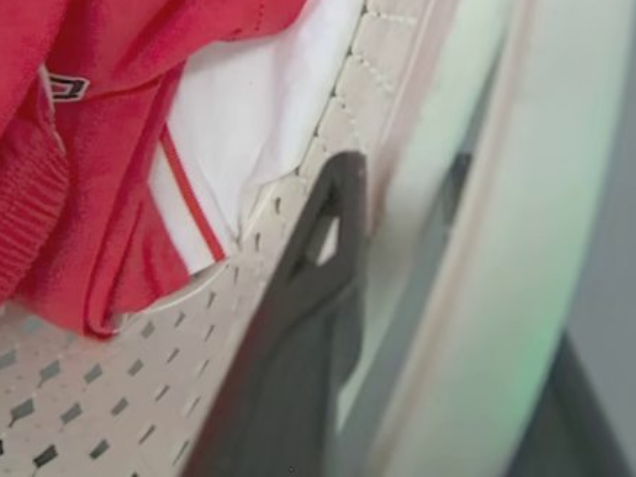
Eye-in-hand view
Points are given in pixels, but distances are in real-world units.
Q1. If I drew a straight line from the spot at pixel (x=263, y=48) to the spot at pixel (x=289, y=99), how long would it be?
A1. Best guess: 2 centimeters.

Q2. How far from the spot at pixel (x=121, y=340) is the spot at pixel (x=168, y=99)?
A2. 7 centimeters

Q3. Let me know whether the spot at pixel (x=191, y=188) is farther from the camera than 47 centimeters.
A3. nope

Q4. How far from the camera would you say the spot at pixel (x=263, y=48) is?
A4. 22 centimeters, roughly.

